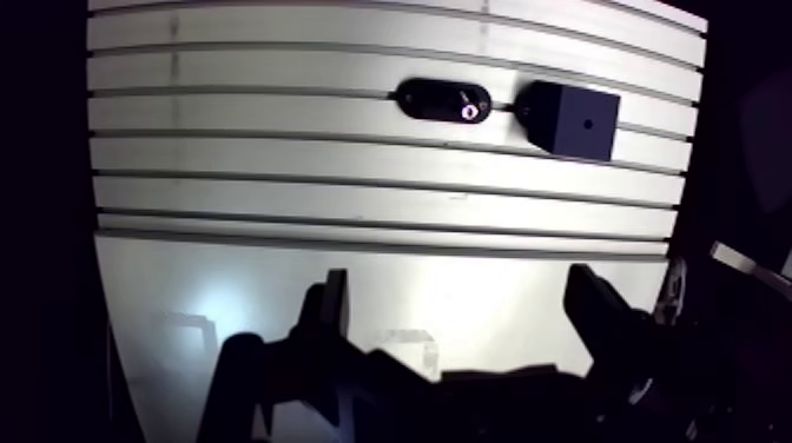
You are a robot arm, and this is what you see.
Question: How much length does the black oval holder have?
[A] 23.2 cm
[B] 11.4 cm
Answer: B

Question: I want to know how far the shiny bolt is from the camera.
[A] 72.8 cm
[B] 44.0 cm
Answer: B

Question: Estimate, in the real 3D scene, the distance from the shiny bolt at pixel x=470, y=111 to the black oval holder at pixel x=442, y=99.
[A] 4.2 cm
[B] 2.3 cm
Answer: A

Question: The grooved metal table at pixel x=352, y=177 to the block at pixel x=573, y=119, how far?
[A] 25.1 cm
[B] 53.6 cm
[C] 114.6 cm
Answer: A

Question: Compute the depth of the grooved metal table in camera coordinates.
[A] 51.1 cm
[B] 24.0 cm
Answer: A

